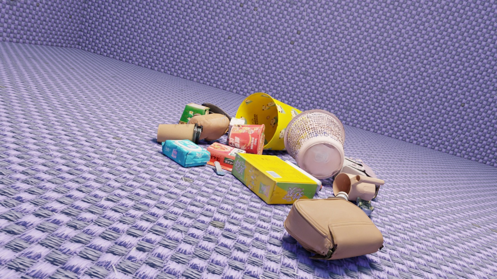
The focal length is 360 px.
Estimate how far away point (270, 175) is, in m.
0.992
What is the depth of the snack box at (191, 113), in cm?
145.3
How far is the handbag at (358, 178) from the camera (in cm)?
127.3
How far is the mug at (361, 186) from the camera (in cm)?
110.7
